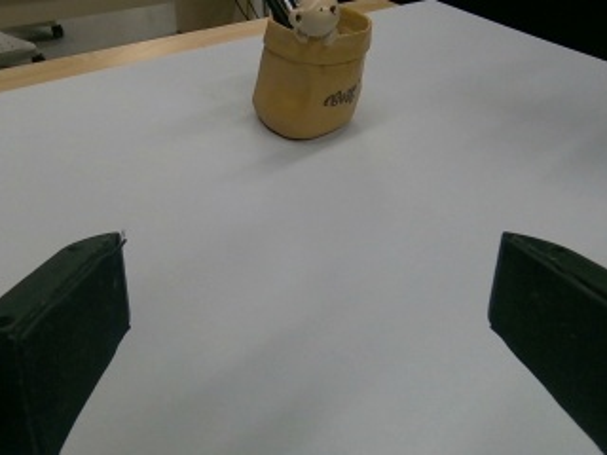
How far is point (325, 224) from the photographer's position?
25.5 cm

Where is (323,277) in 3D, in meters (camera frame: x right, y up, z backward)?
(0.010, -0.027, -0.225)

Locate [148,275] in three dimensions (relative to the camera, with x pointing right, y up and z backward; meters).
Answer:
(-0.082, -0.025, -0.210)

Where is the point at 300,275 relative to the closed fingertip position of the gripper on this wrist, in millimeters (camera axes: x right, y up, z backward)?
(-1, -19, -110)

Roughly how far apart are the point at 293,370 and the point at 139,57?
0.394m

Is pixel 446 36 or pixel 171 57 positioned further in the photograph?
pixel 446 36

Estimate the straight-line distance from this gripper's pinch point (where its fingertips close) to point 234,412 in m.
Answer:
0.091

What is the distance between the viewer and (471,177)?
0.311 metres

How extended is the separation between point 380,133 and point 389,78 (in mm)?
109

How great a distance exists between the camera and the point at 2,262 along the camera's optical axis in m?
0.203

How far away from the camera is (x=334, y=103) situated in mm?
305

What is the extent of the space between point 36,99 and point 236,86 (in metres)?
0.169

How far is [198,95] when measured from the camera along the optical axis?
354 mm

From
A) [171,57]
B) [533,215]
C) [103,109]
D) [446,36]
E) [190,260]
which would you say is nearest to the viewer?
[190,260]

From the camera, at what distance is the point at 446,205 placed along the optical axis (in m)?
0.284

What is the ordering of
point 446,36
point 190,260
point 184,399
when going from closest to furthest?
point 184,399 → point 190,260 → point 446,36

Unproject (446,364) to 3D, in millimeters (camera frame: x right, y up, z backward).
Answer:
(66, -64, -197)

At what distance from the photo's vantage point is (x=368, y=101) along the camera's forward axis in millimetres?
380

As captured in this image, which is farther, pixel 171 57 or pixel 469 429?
pixel 171 57

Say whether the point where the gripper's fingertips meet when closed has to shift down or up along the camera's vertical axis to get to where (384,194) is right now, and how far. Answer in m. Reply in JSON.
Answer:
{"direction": "up", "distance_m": 0.030}

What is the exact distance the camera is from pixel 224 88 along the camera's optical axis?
1.209 feet

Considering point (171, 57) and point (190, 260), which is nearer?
point (190, 260)

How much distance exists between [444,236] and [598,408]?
0.194 metres

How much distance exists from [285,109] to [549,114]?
0.845 ft

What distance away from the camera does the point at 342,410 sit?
17.5 centimetres

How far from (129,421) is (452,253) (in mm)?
193

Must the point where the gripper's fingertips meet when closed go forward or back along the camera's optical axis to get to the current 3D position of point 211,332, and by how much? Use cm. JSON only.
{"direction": "forward", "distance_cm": 7.8}
